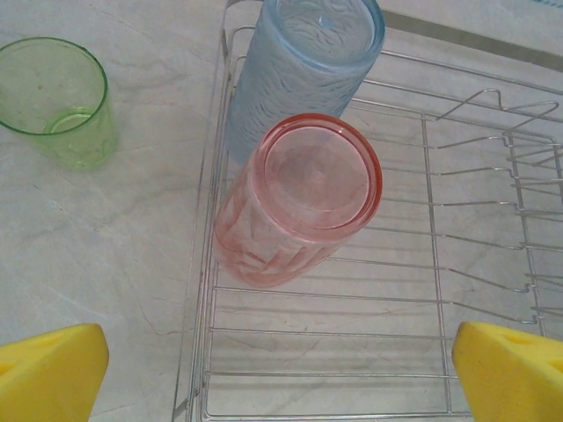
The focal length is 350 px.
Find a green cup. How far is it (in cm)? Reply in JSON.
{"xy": [55, 105], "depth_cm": 28.7}
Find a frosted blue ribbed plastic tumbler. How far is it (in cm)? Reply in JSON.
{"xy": [313, 50], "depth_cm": 17.0}
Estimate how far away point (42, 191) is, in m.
0.274
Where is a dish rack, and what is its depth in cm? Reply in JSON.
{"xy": [348, 342], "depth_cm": 29.7}
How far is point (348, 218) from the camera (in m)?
0.152
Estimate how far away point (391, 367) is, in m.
0.299
